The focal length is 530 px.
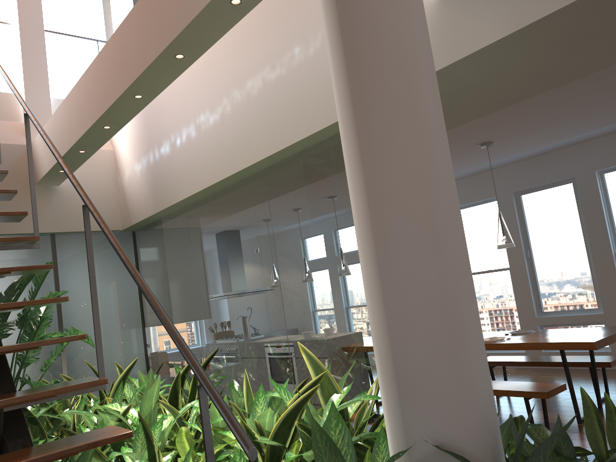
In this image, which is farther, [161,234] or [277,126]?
[161,234]

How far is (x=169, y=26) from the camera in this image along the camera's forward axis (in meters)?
2.65

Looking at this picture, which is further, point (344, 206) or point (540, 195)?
point (540, 195)

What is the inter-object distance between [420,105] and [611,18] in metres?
1.10

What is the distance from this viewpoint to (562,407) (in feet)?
16.3

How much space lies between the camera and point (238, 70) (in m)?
3.58

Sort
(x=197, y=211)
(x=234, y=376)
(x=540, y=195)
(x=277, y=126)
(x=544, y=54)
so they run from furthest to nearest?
(x=540, y=195), (x=197, y=211), (x=234, y=376), (x=277, y=126), (x=544, y=54)

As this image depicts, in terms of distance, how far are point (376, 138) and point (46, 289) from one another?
4.26 metres

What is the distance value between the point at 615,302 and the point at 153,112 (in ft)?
18.1

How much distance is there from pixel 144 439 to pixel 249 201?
5.84ft

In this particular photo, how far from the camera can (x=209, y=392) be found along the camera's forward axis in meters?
1.35

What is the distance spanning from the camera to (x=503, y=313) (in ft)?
24.3

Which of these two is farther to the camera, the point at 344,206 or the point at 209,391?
the point at 344,206

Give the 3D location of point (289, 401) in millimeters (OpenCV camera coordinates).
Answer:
(-83, 768, 2404)

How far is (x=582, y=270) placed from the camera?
6.59 metres

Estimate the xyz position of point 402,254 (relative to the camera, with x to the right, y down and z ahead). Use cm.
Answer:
(27, 7, 150)

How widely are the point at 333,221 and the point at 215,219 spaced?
1.37 meters

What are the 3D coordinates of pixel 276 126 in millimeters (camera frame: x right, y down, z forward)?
(-194, -644, 3274)

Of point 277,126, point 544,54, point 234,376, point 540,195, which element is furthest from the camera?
point 540,195

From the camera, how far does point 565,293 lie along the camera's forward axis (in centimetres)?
675

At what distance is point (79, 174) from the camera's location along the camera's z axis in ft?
16.9

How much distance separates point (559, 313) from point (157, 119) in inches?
213

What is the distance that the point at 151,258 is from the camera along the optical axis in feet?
16.8
